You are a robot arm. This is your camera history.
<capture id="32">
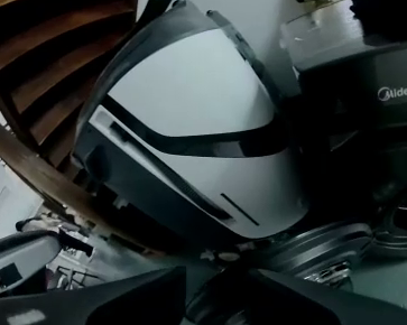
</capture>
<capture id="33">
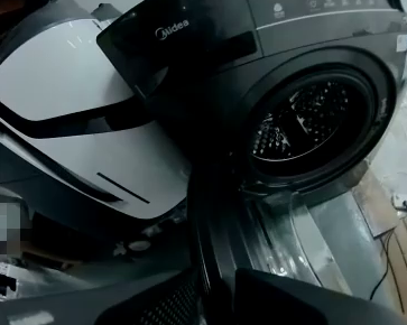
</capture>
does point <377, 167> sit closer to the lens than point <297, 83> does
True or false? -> false
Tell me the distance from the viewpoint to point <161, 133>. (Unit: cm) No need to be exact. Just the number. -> 58
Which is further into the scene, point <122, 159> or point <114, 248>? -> point <114, 248>
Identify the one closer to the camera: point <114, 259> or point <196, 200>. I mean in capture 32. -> point <196, 200>
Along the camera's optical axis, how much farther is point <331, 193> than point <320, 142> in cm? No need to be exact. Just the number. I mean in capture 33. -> 13
